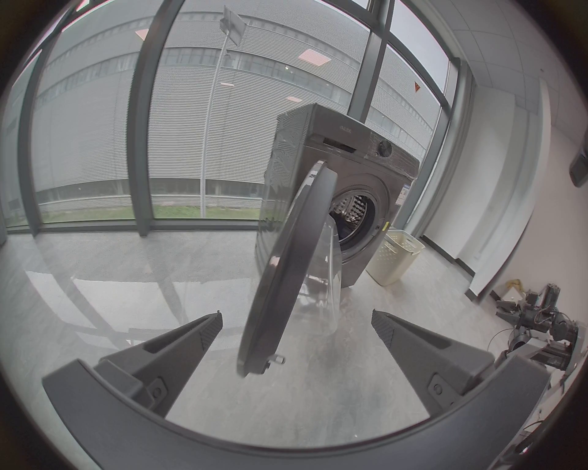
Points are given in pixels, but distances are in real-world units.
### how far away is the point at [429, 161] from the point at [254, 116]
Looks like 2214 mm.

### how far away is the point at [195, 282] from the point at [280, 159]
Looks like 732 mm.

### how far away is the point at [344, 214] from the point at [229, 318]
Looks like 797 mm.

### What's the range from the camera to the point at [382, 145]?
I'd estimate 456 mm.

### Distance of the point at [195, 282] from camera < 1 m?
yes

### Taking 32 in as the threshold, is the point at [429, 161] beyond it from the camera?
yes

